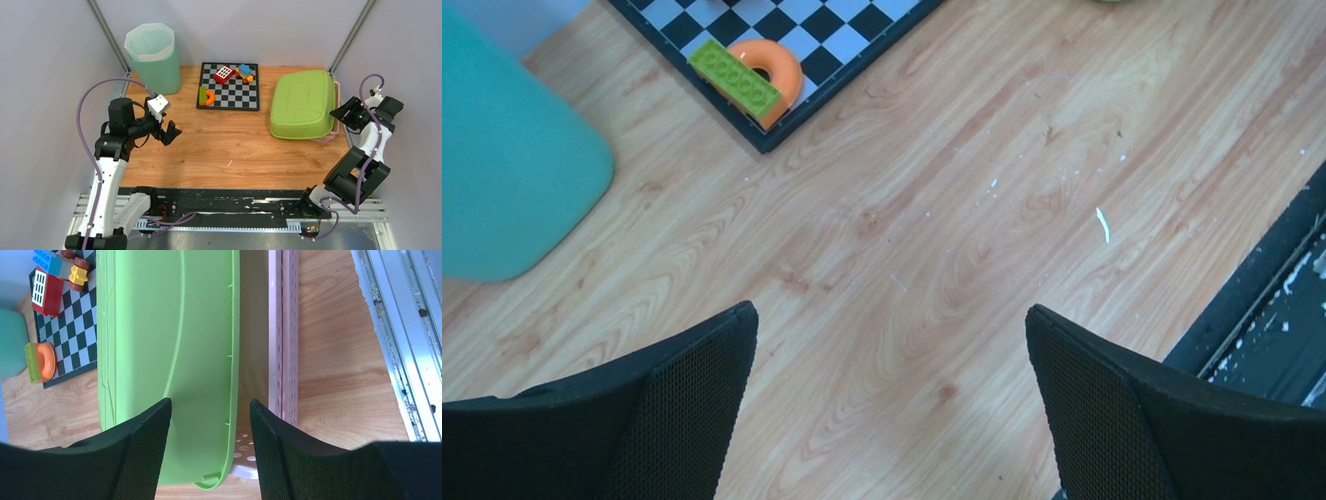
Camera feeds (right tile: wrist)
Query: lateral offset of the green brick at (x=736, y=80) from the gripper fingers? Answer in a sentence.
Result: Relative to the jaws, the side-to-side position of the green brick at (x=736, y=80) is 6.0 in left.
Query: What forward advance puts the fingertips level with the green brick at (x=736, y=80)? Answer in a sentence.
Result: The green brick at (x=736, y=80) lies ahead of the gripper tips, along the gripper axis, by 12.3 in.
